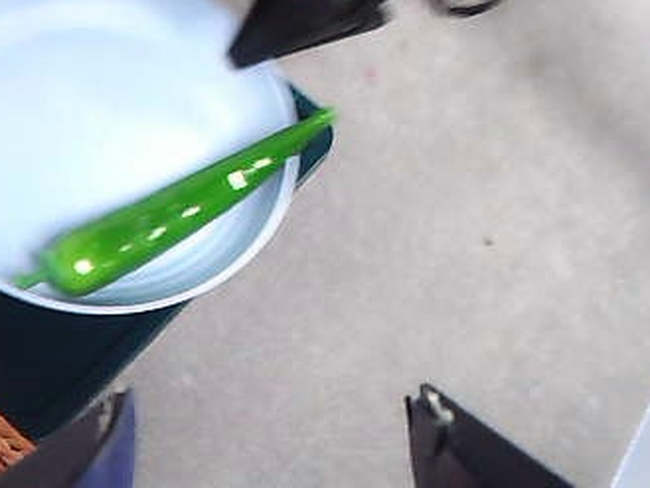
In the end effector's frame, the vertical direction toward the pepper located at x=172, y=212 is down.
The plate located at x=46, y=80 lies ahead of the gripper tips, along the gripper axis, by 399 millimeters.
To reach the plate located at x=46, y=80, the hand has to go left.
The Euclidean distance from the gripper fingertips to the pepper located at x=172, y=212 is 342 millimeters.
